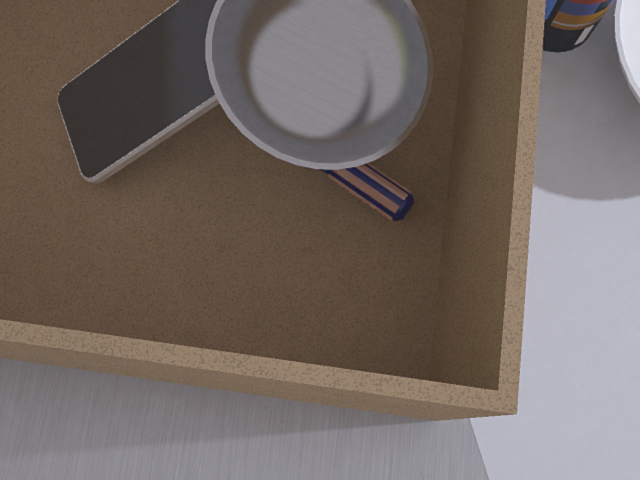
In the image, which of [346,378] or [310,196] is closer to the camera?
[346,378]

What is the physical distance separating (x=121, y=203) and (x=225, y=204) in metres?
0.06

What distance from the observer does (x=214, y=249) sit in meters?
0.43

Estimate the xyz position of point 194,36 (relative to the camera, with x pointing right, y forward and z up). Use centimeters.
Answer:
(-7.0, 40.4, 11.4)

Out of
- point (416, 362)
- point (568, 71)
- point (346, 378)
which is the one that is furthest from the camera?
point (568, 71)

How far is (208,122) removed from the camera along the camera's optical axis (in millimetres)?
447

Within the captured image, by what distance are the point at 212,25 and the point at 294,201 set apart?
0.407 feet

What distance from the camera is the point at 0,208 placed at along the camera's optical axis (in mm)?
432

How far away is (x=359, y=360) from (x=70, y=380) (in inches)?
6.49

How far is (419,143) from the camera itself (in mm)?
444

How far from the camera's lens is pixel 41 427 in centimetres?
40.3

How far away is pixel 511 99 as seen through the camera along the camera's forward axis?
0.29 metres

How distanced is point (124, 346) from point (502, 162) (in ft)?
0.53

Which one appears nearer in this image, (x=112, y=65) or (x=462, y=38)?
(x=112, y=65)

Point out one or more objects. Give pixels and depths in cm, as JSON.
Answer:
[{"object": "phone", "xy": [140, 91], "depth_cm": 41.6}]

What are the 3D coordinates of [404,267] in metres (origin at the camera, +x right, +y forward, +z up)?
(0.050, 0.424, -0.016)

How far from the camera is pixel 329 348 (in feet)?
1.35

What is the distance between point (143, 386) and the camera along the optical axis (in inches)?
16.10
